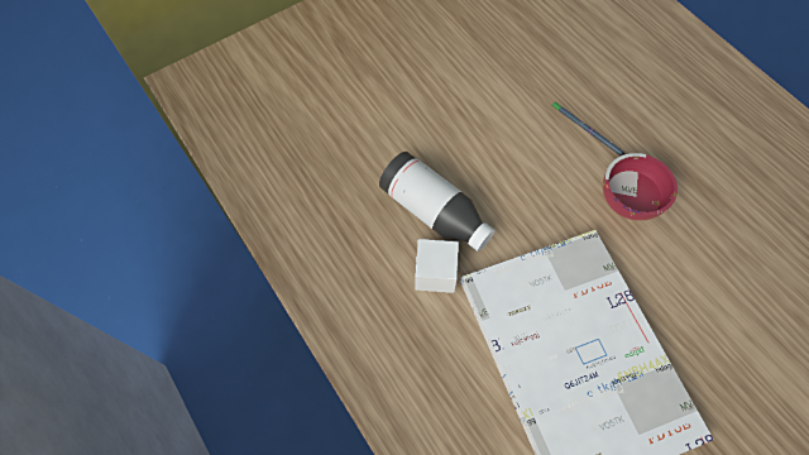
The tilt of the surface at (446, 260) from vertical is 90°.
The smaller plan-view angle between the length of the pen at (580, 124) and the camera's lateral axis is 45°.
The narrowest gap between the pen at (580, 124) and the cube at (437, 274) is 0.24 meters.
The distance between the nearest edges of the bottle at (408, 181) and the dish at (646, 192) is 0.14 meters.
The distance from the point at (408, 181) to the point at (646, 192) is 0.29 meters.
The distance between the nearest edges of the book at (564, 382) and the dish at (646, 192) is 0.04 meters.
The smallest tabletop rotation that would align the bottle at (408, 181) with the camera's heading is 47°.
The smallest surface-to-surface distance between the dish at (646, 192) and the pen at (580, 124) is 0.01 meters.
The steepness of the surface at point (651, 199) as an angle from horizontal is 0°.
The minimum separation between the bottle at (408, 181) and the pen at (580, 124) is 0.19 meters.
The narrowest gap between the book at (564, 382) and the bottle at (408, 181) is 0.02 meters.
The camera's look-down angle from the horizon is 65°.
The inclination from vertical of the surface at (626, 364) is 90°.
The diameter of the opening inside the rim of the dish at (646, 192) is 0.07 meters.
